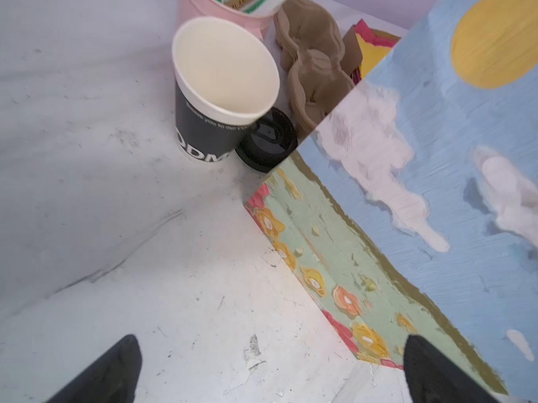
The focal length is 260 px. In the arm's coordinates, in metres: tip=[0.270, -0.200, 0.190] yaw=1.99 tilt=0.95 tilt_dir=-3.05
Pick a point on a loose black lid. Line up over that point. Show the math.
Loose black lid: at (267, 141)
Where the gripper would land: (193, 337)
Error right in the image ≈ 0.061 m
Error up in the image ≈ 0.200 m
Image right, in the arm's axes = (cos(yaw), sin(yaw)) = (cos(1.99), sin(1.99)) = (-0.407, 0.913)
Image up, in the arm's axes = (-sin(yaw), cos(yaw)) = (-0.913, -0.407)
Move = error right × image right + error up × image up = 0.061 × (-0.407, 0.913) + 0.200 × (-0.913, -0.407) = (-0.207, -0.026) m
New position = tip + move = (0.270, -0.200) + (-0.207, -0.026) = (0.063, -0.226) m
Length of the move = √((-0.207)² + (-0.026)²) = 0.209 m
Lined up before moving (within 0.02 m)? 0.209 ≥ 0.02, so no
